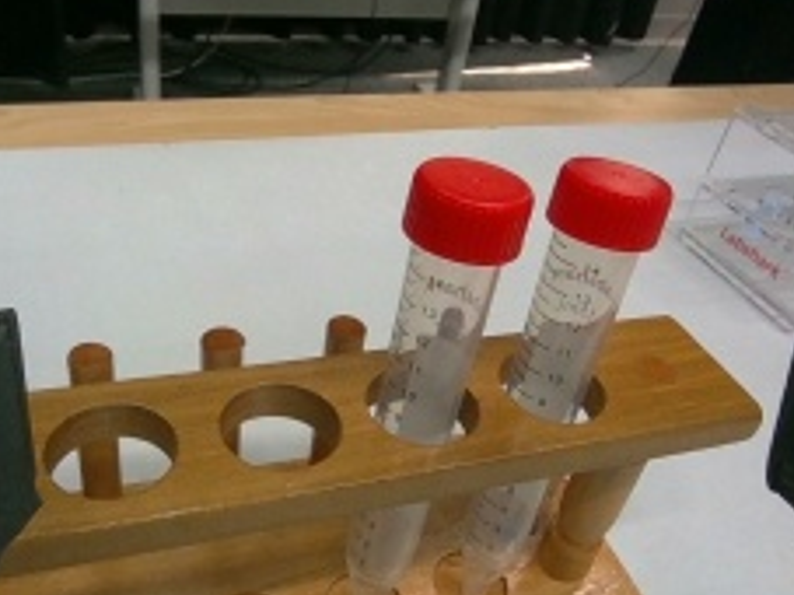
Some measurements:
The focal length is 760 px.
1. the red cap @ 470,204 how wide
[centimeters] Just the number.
2.0
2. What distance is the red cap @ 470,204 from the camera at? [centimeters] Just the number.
12.2
